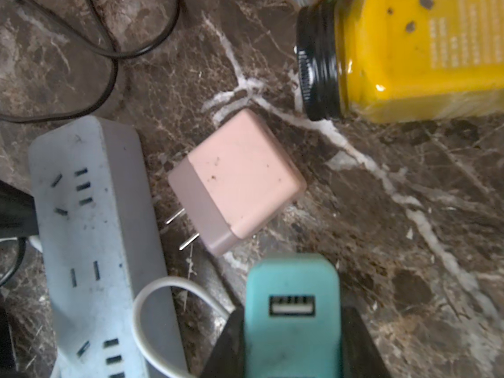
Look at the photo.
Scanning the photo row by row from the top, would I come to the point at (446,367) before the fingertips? No.
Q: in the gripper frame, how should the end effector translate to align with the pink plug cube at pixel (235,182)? Slide 2.5 cm left and 2.4 cm up.
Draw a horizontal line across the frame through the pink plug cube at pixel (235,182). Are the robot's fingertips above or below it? In the frame, the robot's fingertips are below the pink plug cube at pixel (235,182).
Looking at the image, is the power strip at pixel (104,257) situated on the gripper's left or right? I'm going with left.
